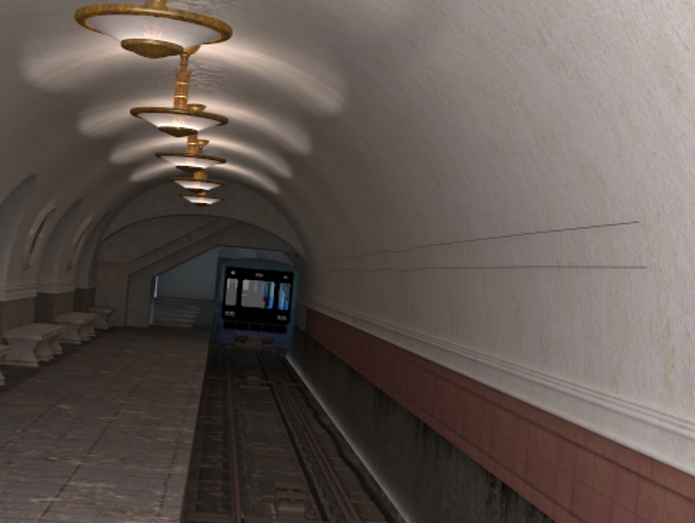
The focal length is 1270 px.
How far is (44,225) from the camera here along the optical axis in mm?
21334

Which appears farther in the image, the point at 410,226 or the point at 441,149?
the point at 410,226

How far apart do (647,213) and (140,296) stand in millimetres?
28762

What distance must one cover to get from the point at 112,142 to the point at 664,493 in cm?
1504

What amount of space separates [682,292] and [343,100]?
22.9 feet

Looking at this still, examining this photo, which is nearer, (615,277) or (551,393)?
(615,277)

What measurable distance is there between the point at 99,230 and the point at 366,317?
13.1m

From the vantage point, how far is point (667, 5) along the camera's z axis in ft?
16.9

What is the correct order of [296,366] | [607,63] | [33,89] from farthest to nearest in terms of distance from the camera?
[296,366], [33,89], [607,63]

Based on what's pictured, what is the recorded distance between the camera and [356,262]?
20609mm

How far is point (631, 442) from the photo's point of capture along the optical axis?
689cm

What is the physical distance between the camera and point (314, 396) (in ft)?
94.0

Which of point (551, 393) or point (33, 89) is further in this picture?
point (33, 89)

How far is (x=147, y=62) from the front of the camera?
14.0 meters

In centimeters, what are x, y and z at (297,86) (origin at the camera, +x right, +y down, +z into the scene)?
(-54, -188, 1358)

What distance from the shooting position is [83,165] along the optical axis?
20616 mm

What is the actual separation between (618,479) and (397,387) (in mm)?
8746

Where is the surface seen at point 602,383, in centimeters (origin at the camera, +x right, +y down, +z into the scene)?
(151, 72, 752)

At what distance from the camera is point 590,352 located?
25.5ft

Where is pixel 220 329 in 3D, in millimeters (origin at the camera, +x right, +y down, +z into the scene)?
(-3520, 1877, 34929)

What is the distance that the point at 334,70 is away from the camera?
11635mm

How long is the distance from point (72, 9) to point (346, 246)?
11.2 meters

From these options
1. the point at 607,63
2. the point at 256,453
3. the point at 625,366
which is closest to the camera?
the point at 607,63
